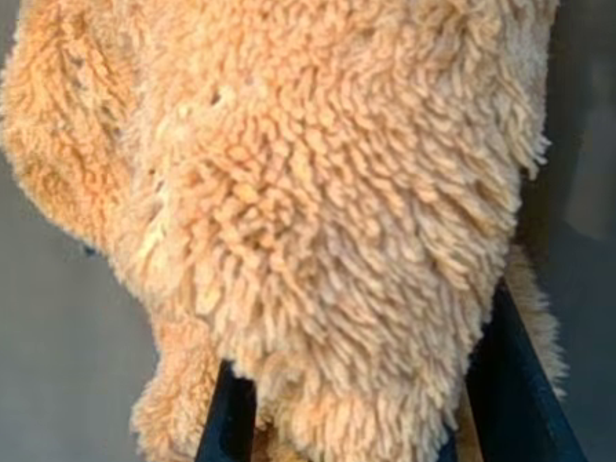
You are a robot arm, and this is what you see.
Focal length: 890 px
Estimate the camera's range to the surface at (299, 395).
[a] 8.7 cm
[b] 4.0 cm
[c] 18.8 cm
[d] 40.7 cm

a

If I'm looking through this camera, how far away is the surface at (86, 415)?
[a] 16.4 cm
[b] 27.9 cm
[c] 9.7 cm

b

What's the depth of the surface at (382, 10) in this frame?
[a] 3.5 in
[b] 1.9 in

a

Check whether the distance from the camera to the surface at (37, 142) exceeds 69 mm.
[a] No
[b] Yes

b

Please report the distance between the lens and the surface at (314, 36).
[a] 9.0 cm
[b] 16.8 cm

a

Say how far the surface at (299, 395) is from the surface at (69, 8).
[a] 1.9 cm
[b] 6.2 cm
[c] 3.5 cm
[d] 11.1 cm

b

